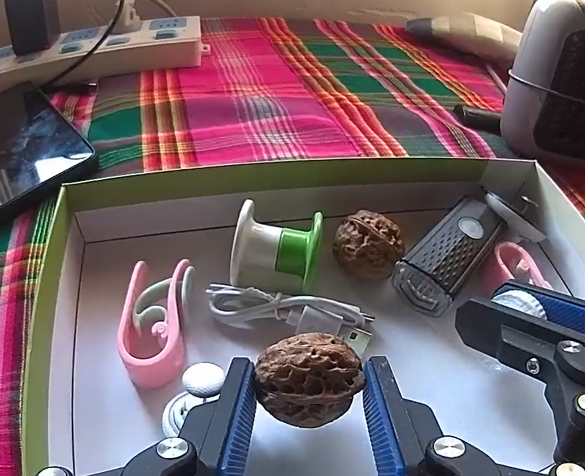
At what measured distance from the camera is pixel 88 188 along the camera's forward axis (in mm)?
152

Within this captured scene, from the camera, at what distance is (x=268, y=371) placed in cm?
10.8

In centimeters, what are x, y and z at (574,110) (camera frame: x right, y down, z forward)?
(20.0, -9.5, 23.3)

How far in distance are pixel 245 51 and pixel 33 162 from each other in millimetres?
224

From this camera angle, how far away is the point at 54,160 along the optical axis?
20.2 cm

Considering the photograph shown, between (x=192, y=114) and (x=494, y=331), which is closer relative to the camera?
(x=494, y=331)

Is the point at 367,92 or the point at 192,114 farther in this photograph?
the point at 367,92

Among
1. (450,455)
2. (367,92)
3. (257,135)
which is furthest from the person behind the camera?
(367,92)

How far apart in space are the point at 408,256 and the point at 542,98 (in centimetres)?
17.9

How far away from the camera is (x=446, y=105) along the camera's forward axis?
0.320m

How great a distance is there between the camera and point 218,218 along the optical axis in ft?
0.593

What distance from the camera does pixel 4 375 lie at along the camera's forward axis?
0.125 metres

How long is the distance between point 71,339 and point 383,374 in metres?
0.114

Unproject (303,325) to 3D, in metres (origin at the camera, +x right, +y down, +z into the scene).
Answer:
(0.004, 0.031, 0.144)

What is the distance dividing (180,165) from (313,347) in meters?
0.143

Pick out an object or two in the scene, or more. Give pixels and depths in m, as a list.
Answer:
- walnut (309,379): 0.105 m

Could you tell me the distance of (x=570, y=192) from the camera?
25.3 cm

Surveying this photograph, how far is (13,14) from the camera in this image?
0.808 feet
